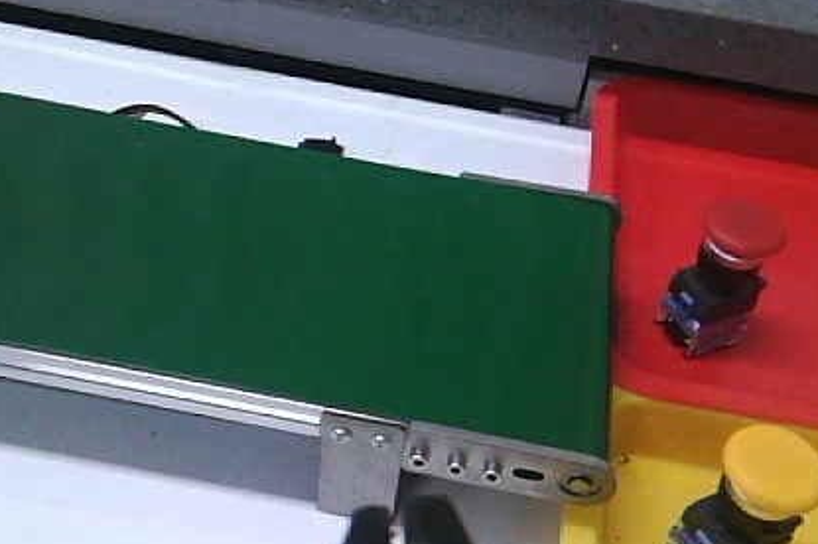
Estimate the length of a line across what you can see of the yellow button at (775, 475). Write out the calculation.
True span ≈ 3.5 cm
Endpoints: (775, 426), (775, 517)
Apparent span = 517 - 426 = 91 px
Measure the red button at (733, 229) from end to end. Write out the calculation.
True span ≈ 3.5 cm
Endpoints: (706, 229), (785, 229)
Apparent span = 785 - 706 = 79 px
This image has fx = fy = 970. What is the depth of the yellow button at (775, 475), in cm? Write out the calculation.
Depth = focal length · true span / apparent span = 970 · 3.5 / 91 = 37.3 cm
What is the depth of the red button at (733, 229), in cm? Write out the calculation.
Depth = focal length · true span / apparent span = 970 · 3.5 / 79 = 43.0 cm
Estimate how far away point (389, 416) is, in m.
0.369
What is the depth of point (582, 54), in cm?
57.3
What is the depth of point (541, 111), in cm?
62.5
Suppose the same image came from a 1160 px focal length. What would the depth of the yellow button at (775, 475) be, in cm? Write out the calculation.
Depth = focal length · true span / apparent span = 1160 · 3.5 / 91 = 44.6 cm
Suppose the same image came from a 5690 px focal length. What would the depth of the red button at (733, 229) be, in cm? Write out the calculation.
Depth = focal length · true span / apparent span = 5690 · 3.5 / 79 = 252.1 cm
